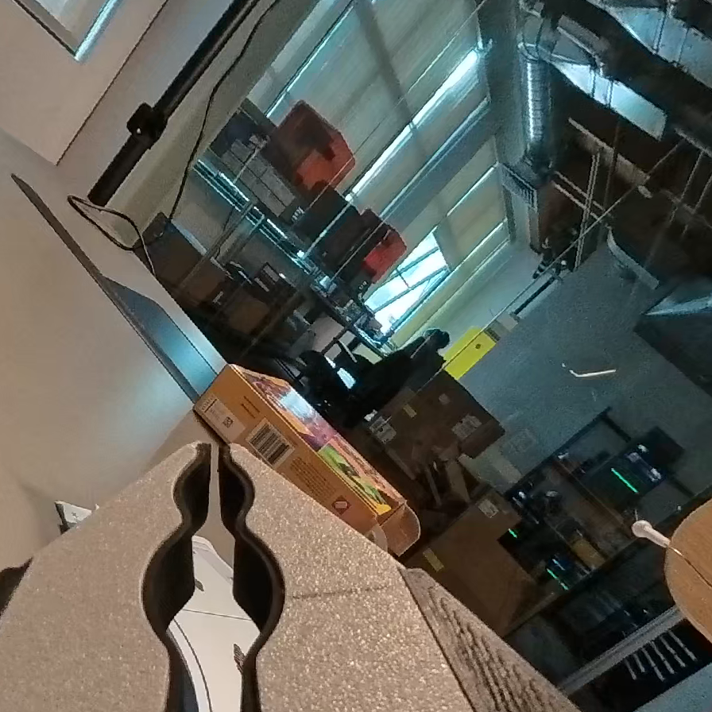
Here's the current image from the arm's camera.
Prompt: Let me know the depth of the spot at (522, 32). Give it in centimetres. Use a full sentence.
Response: The depth of the spot at (522, 32) is 491.9 centimetres.

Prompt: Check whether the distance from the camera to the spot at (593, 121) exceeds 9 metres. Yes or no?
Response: no

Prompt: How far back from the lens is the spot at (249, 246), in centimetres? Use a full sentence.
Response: From where the picture was taken, the spot at (249, 246) is about 471.9 centimetres away.

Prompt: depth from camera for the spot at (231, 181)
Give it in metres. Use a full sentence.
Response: The z-distance from the camera to the spot at (231, 181) is 3.859 metres.

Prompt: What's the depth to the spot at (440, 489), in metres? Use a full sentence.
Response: The spot at (440, 489) lies at roughly 2.853 metres from the camera.

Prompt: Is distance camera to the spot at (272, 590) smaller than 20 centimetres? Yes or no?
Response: yes

